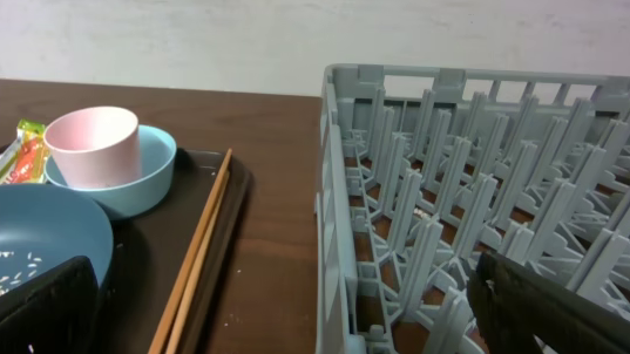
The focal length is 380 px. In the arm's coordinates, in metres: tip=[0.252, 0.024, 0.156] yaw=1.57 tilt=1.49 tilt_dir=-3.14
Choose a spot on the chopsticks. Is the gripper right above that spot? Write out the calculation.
Chopsticks: pixel (198, 256)
Going straight down, the gripper lands: below the picture
Offset right in the picture ~ -0.066 m
Offset up in the picture ~ 0.161 m
Picture right, in the arm's axes = (cos(yaw), sin(yaw)) = (cos(1.57), sin(1.57)) = (0.001, 1.000)
Picture up, in the arm's axes = (-sin(yaw), cos(yaw)) = (-1.000, 0.001)
Move = offset right * picture right + offset up * picture up = -0.066 * (0.001, 1.000) + 0.161 * (-1.000, 0.001) = (-0.161, -0.066) m
Goal = tip + move = (0.252, 0.024) + (-0.161, -0.066) = (0.091, -0.042) m
Length of the move = sqrt((-0.161)**2 + (-0.066)**2) = 0.174 m
Lined up (within 0.02 m)? 0.174 >= 0.02, so no
